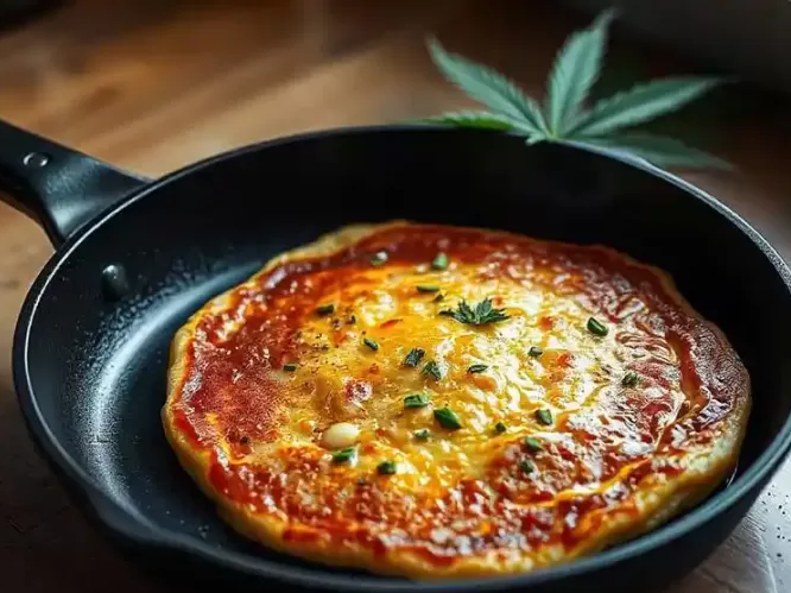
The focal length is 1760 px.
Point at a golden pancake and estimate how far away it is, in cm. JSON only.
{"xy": [454, 403], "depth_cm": 59.6}
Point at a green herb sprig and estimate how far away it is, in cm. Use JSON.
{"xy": [574, 98], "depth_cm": 75.0}
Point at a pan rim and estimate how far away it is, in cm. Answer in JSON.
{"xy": [402, 587], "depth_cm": 49.1}
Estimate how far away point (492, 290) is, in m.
0.656
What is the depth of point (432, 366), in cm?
60.6
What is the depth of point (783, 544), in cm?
58.0
